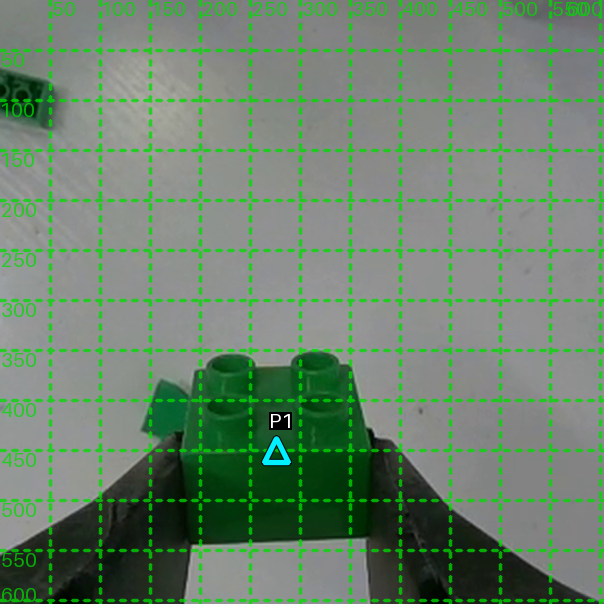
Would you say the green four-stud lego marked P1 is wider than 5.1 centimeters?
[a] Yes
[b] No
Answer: b
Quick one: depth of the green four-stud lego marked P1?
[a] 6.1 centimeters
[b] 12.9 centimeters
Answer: b
